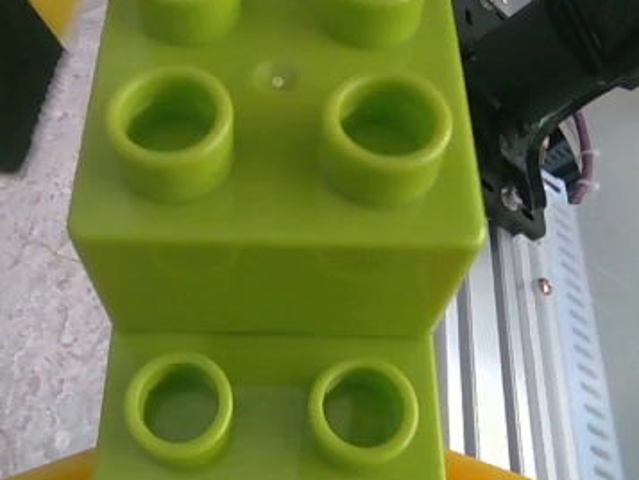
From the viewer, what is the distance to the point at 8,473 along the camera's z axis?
17.1cm

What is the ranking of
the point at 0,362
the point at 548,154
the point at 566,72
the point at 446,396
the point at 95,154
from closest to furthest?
the point at 95,154, the point at 0,362, the point at 446,396, the point at 566,72, the point at 548,154

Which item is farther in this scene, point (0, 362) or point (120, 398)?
point (0, 362)

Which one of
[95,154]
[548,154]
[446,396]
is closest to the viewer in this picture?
[95,154]

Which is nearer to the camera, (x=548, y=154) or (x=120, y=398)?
(x=120, y=398)

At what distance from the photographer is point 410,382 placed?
0.066 meters

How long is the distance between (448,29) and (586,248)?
16.80 inches

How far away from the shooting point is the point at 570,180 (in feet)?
1.612

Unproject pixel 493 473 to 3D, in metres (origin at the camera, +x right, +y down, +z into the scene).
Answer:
(0.020, 0.027, 0.083)

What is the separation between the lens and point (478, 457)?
30.3 cm

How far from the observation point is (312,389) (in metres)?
0.061

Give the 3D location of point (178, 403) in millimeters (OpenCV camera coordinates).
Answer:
(-13, 15, 64)

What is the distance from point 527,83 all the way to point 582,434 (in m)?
0.191

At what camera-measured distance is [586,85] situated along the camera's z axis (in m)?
0.399

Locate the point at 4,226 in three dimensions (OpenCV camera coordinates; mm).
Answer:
(-92, -4, 197)

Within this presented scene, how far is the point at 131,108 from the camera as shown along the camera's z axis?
54 mm

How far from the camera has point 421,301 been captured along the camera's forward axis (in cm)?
6.2

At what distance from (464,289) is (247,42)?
0.302 metres

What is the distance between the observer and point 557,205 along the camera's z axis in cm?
45.8

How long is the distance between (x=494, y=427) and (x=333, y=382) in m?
0.276

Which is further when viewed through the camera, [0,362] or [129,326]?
[0,362]

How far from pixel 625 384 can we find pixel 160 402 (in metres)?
0.405

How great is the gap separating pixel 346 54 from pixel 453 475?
4.9 centimetres
